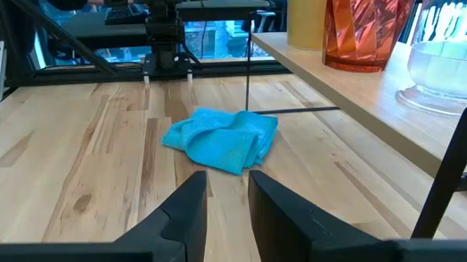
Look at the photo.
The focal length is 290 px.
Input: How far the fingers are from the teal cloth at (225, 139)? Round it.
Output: 30cm
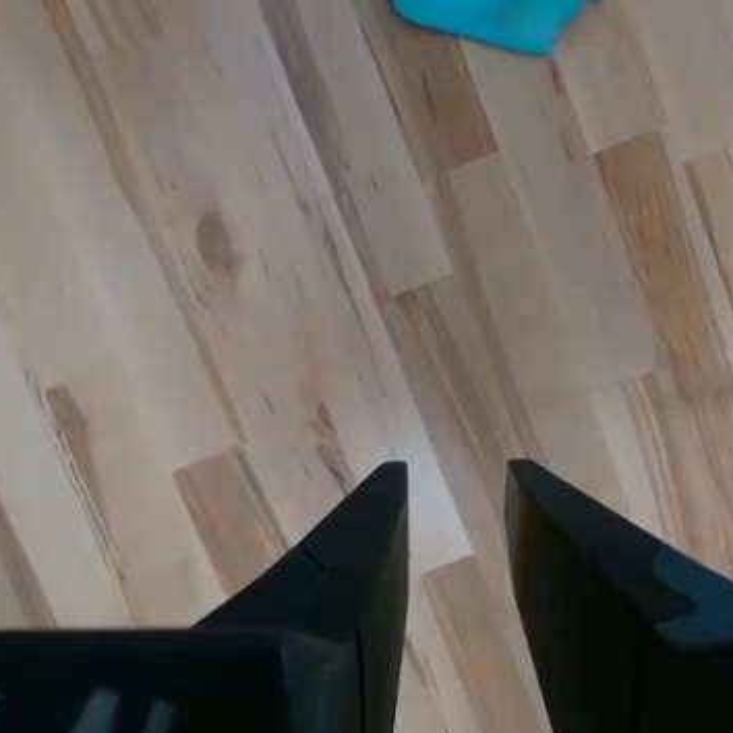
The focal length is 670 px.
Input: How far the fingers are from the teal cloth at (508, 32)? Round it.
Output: 30cm
